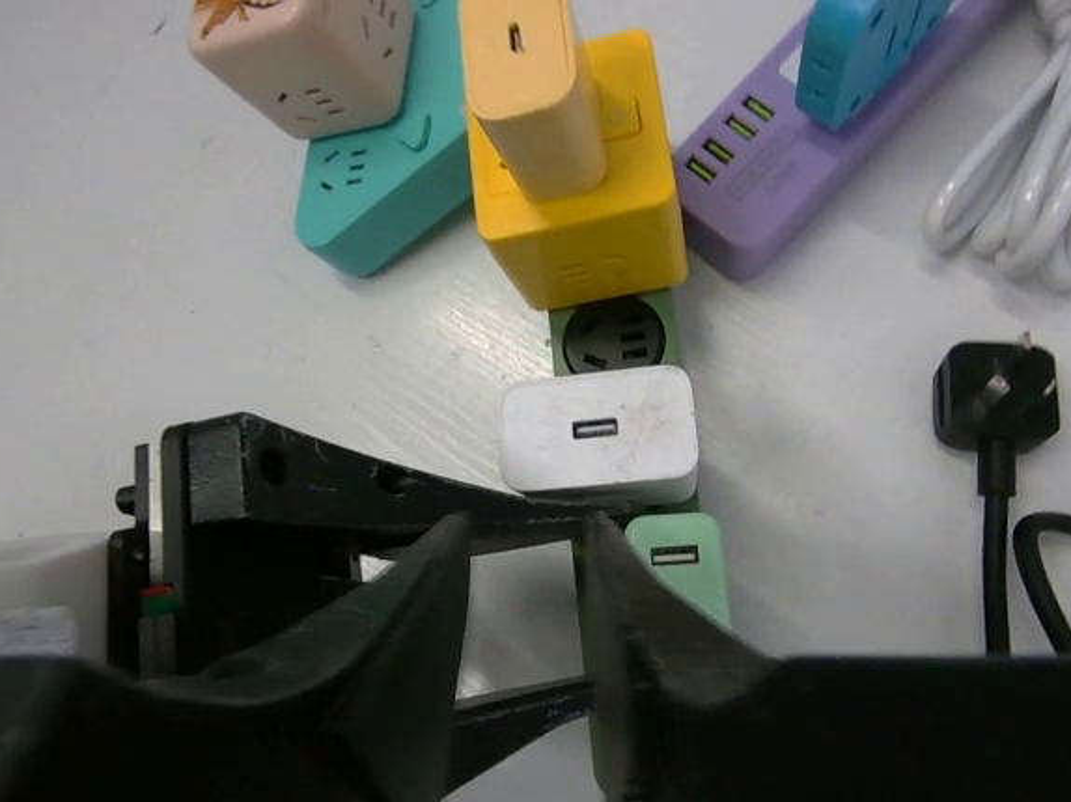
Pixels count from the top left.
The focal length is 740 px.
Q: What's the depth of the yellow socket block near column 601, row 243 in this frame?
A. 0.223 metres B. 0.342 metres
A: A.
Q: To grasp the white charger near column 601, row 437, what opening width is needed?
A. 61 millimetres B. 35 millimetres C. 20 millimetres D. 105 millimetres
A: B.
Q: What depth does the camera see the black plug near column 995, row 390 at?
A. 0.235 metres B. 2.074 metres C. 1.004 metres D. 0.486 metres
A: A.
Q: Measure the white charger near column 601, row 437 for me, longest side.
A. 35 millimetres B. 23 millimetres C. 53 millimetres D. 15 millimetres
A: C.
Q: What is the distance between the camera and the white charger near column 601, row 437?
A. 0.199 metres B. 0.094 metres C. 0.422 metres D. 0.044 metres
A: A.
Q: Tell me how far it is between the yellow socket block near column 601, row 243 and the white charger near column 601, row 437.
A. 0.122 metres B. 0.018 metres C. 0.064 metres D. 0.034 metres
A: C.
